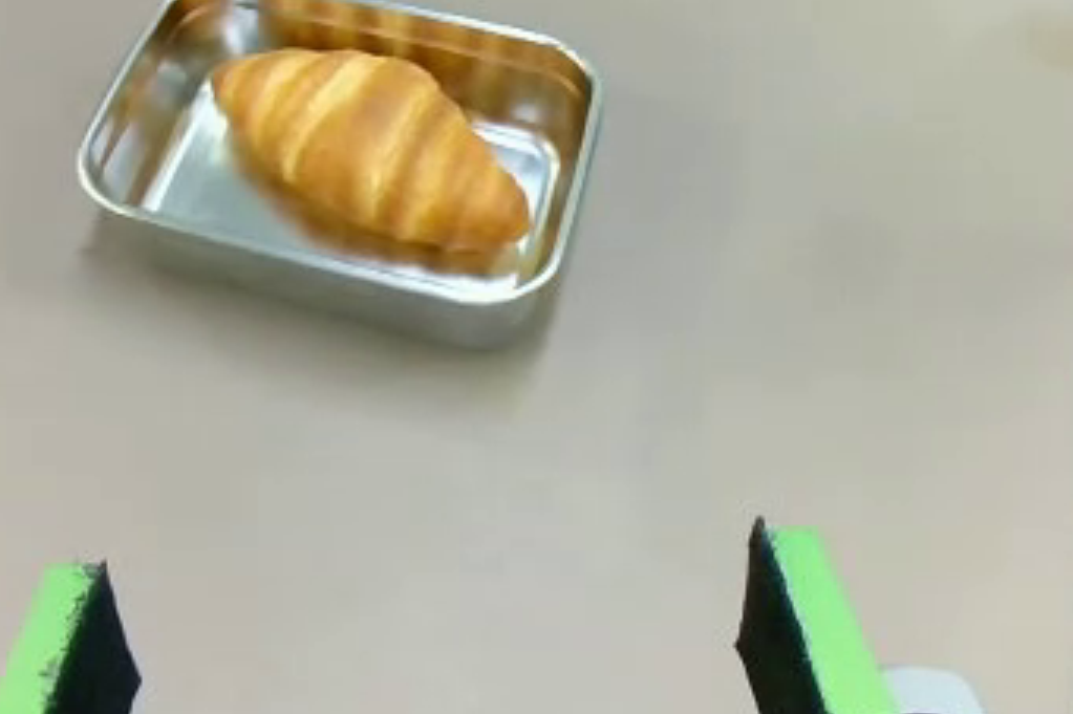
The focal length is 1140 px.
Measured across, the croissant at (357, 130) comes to 6.9 centimeters.
